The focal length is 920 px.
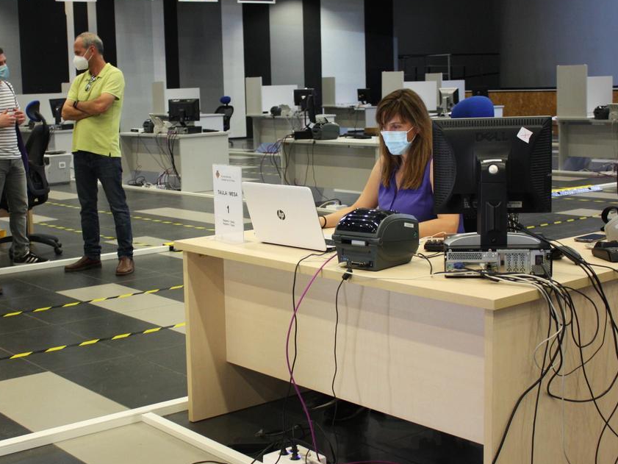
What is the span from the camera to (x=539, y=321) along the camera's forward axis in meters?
2.62

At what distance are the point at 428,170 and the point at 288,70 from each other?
18.6 metres

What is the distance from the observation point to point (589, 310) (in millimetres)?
2775

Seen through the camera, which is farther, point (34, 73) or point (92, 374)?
point (34, 73)

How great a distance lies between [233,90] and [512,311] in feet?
61.1

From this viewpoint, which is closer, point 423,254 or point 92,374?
point 423,254

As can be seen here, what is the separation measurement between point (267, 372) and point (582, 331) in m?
1.28

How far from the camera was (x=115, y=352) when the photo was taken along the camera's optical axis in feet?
14.9

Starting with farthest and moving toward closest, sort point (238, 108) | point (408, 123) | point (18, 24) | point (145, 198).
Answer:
point (238, 108), point (18, 24), point (145, 198), point (408, 123)

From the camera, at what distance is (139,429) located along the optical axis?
3541 mm

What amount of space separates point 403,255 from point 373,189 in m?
1.02

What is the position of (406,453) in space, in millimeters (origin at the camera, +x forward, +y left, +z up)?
(3280, -344, -780)

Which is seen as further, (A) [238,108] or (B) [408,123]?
(A) [238,108]

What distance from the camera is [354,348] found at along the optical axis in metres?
3.12

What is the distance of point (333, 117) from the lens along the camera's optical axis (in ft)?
49.9

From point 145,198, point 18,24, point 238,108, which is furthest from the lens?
point 238,108

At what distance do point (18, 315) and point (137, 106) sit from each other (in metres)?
13.1

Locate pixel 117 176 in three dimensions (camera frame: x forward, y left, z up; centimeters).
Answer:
(623, 130, 38)

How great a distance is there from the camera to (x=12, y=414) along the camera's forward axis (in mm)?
3688

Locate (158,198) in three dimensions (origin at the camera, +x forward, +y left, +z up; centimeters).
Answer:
(1106, 182, 41)

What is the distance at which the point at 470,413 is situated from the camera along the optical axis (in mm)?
2734

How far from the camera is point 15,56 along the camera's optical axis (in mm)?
16468

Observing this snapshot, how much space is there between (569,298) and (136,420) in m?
1.81
